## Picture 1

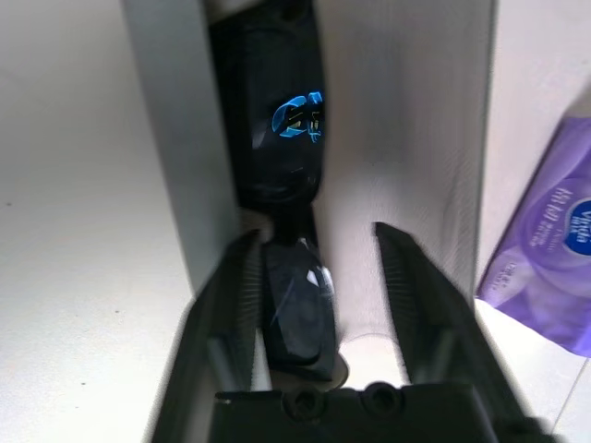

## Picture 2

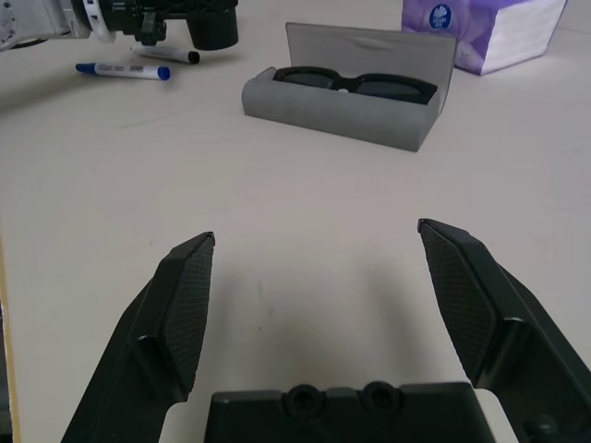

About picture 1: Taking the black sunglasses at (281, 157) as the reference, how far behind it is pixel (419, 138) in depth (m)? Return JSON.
{"answer_m": 0.056}
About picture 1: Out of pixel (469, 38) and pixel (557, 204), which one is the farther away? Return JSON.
{"answer": "pixel (557, 204)"}
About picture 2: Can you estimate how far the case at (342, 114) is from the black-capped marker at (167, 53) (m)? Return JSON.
{"answer_m": 0.283}
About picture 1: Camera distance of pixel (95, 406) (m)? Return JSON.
{"answer_m": 0.150}
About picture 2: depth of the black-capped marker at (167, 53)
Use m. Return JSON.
{"answer_m": 0.443}
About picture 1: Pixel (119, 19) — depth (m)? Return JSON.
{"answer_m": 0.116}
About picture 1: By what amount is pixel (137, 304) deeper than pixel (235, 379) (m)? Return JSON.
{"answer_m": 0.063}
